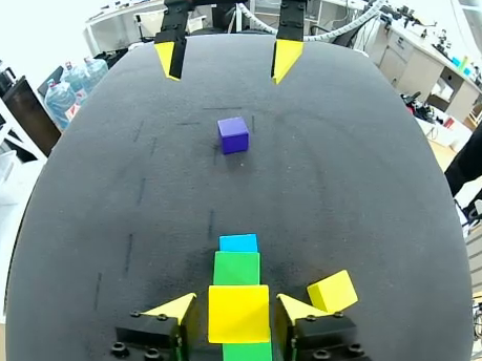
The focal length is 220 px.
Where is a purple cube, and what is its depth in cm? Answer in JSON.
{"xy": [233, 132], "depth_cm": 23.3}
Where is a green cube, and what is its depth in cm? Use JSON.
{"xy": [236, 269], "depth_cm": 14.1}
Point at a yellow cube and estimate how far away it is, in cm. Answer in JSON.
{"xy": [238, 309], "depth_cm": 10.4}
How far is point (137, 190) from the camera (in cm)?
23.9
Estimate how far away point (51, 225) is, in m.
0.22
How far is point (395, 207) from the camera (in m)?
0.23
